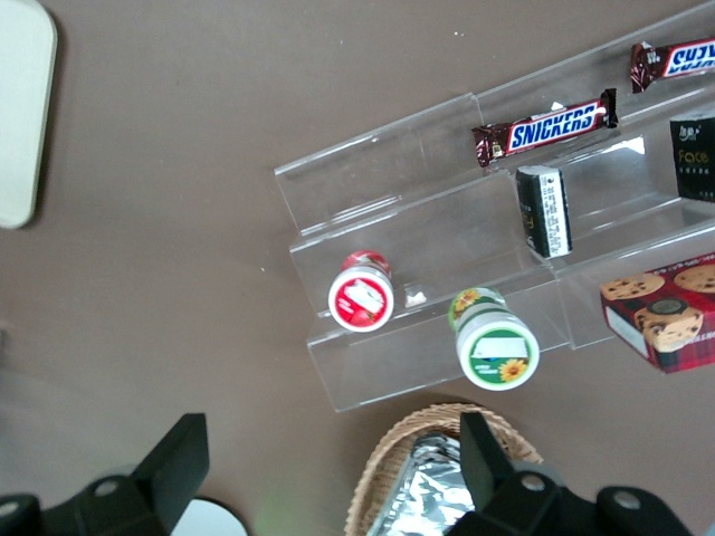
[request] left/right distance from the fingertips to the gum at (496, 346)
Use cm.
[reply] right by 10.2
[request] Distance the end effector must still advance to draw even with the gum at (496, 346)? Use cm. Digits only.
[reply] 14.4
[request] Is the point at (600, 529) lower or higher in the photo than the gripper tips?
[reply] lower
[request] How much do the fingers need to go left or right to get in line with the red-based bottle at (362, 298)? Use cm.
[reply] right by 0.8
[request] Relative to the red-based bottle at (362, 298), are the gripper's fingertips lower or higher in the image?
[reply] lower
